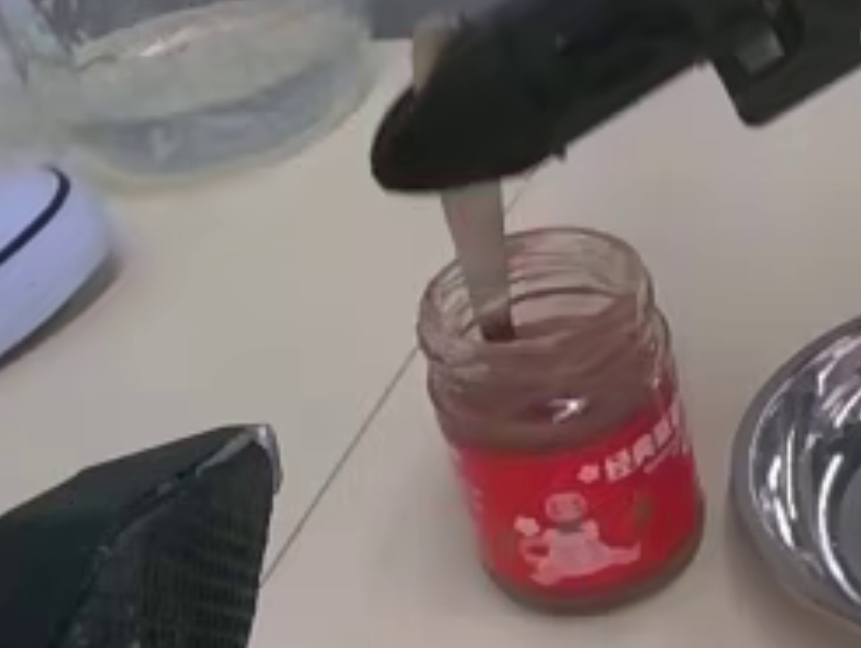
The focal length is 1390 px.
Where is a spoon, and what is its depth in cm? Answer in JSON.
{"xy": [481, 246], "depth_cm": 31.5}
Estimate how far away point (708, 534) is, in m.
0.353
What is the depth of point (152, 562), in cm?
7.8
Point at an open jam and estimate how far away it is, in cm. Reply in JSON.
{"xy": [558, 415], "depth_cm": 30.3}
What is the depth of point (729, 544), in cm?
35.0
